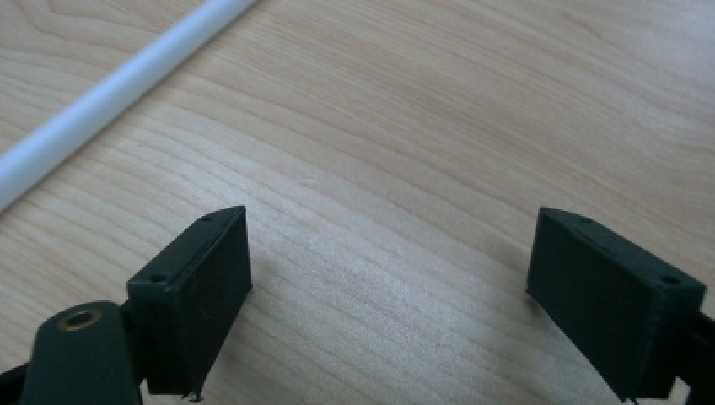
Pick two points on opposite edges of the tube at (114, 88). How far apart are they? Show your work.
True size: about 1.5 cm
Endpoints: (104, 76), (129, 106)
Size in the image = sqrt((129 - 104)^2 + (106 - 76)^2) = 39 px
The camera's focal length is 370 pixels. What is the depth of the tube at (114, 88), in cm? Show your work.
Depth = focal length * true size / size in the image = 370 * 1.5 / 39 = 14.2 cm
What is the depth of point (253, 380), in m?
0.10
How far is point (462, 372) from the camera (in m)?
0.10
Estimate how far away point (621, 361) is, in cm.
6.5
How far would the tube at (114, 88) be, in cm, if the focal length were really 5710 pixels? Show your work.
Depth = focal length * true size / size in the image = 5710 * 1.5 / 39 = 219.6 cm
